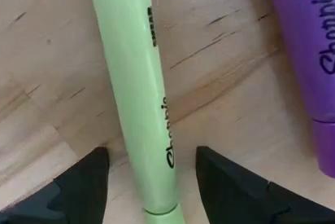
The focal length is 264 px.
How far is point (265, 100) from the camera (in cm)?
8.5
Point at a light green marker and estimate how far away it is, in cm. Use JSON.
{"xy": [131, 64], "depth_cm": 7.2}
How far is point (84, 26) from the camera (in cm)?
7.8
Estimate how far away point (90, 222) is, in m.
0.07
